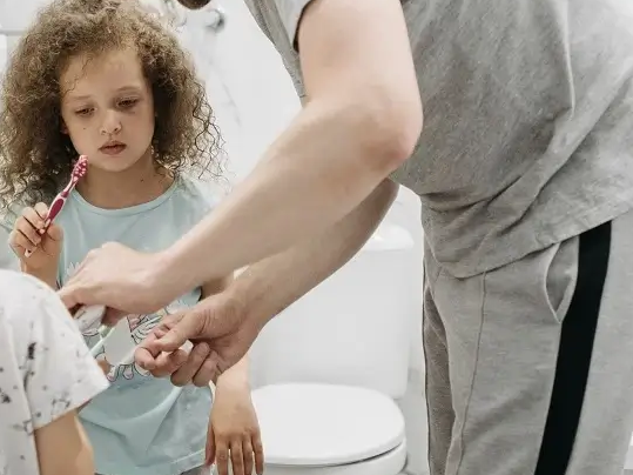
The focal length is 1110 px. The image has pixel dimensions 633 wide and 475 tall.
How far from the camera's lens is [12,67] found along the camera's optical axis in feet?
4.30

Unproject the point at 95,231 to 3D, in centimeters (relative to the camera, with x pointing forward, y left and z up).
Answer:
(123, 25, 1)

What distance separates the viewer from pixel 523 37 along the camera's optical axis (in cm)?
102

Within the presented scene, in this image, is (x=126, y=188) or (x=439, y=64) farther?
(x=126, y=188)

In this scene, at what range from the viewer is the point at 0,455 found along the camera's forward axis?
2.93ft

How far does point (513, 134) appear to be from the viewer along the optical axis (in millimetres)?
1060

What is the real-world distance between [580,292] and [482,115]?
0.61 feet

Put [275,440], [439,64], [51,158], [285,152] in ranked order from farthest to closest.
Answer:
[275,440]
[51,158]
[439,64]
[285,152]

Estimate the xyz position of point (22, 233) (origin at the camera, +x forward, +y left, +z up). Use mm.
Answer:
(1123, 301, 4)

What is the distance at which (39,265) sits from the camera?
111 centimetres

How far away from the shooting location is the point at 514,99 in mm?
1042

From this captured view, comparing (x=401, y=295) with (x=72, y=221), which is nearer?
(x=72, y=221)

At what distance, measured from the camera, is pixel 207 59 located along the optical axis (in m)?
2.02

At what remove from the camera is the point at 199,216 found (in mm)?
1368

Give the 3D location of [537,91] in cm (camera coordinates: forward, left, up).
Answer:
(104, -20, 13)

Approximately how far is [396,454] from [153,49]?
840 millimetres

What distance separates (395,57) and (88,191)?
0.56 meters

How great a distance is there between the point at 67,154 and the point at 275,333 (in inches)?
36.3

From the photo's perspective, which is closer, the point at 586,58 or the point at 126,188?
the point at 586,58

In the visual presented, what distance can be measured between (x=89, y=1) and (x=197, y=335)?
43 cm

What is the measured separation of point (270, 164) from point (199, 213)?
0.55 metres

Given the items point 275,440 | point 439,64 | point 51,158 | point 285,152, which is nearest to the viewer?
point 285,152

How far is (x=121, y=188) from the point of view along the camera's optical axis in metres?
1.28
